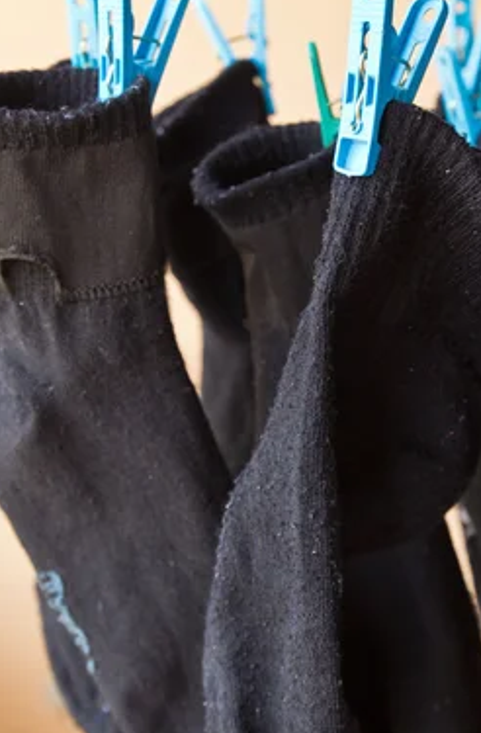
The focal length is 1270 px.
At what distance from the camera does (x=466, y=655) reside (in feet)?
1.82

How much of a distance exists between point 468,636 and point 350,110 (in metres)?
0.27

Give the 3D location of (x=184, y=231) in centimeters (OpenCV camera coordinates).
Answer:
(-3, -7, 62)

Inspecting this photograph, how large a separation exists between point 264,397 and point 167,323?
7 centimetres

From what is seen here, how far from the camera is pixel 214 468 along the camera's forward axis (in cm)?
51

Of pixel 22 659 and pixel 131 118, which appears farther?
pixel 22 659

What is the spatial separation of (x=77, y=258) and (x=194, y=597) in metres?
0.15

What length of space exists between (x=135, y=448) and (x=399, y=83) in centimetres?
18

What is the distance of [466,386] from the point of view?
1.61 ft

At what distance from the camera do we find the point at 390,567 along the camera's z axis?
0.55m

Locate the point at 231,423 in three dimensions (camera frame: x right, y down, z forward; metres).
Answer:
(0.00, 0.03, 0.66)

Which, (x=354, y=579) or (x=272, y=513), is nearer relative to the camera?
(x=272, y=513)

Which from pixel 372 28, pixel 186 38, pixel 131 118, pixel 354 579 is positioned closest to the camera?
pixel 372 28

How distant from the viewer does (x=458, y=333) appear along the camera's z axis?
477 mm

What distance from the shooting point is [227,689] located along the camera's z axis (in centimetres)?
48

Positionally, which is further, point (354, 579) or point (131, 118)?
point (354, 579)

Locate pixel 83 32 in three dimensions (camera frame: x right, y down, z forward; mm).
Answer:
(-70, -148, 557)

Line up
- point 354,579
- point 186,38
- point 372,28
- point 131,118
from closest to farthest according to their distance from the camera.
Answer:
point 372,28, point 131,118, point 354,579, point 186,38

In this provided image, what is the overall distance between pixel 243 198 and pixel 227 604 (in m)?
0.15

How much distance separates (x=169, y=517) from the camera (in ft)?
1.68

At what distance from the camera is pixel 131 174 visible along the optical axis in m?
0.47

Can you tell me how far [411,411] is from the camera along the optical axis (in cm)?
48

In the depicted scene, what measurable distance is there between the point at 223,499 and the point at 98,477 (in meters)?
0.05
